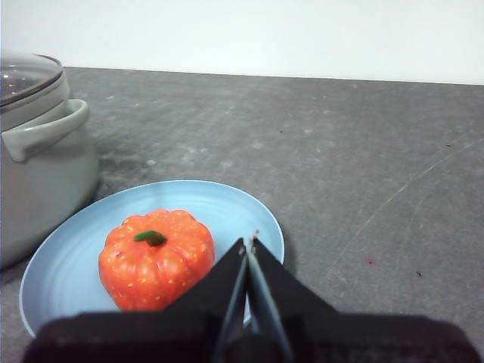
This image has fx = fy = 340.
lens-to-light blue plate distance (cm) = 27
